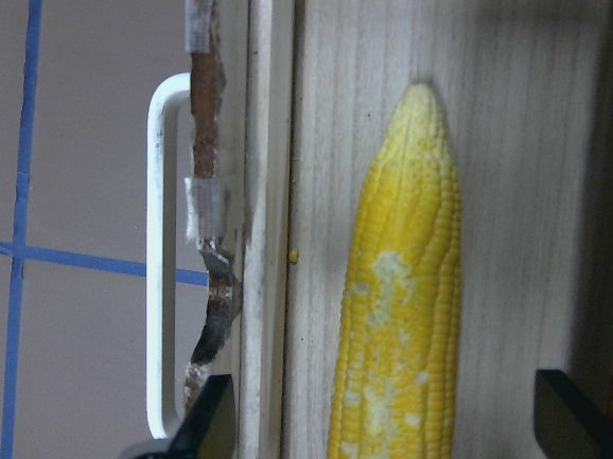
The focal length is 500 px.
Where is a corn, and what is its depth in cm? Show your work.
Location: (409, 301)
Edge pixels: (346, 268), (461, 278)
Size in the image = √((461 - 346)² + (278 - 268)²) = 115 px
True size ≈ 4.5 cm
Distance = focal length × true size / size in the image = 500 × 4.5 / 115 = 19.6 cm
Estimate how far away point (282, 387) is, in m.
0.232
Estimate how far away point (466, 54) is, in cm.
20.7
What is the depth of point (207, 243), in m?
0.177
